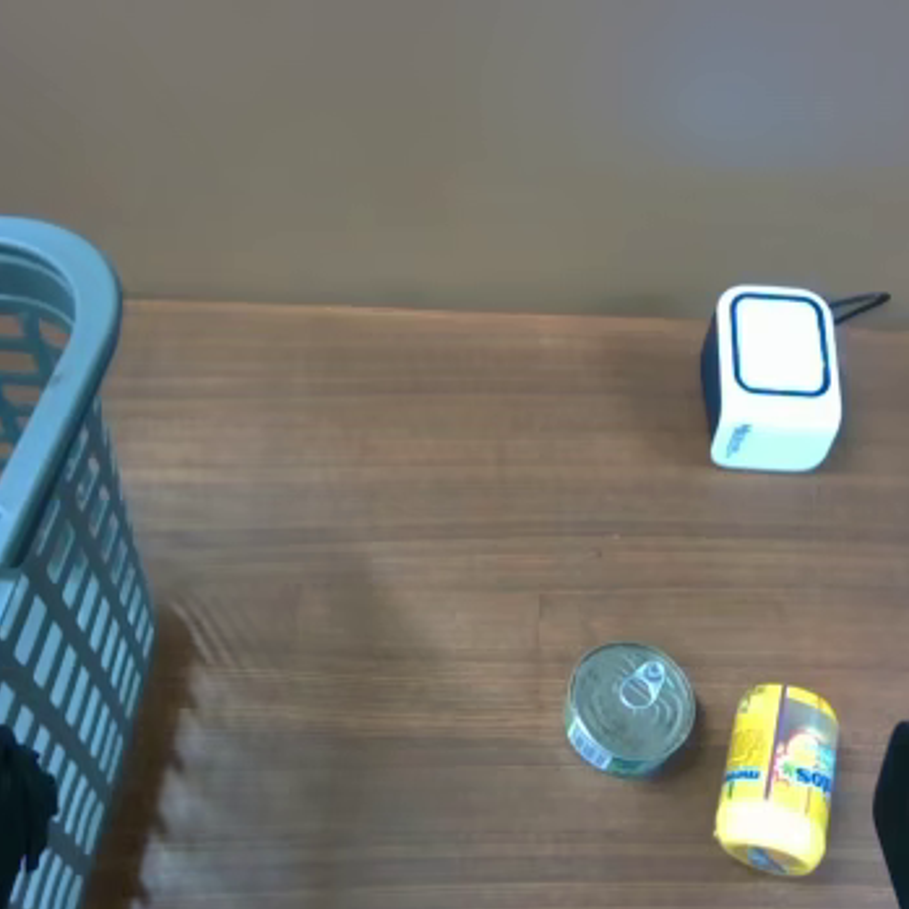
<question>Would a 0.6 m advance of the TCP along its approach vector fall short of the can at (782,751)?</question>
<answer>no</answer>
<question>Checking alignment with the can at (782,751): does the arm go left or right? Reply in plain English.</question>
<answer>To reach the can at (782,751), the hand has to go right.</answer>
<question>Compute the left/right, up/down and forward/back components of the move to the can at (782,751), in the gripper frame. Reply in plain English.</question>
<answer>In the gripper's frame, the offset from the fingertips to the can at (782,751) is 0.180 m right, 0.271 m down and 0.279 m forward.</answer>
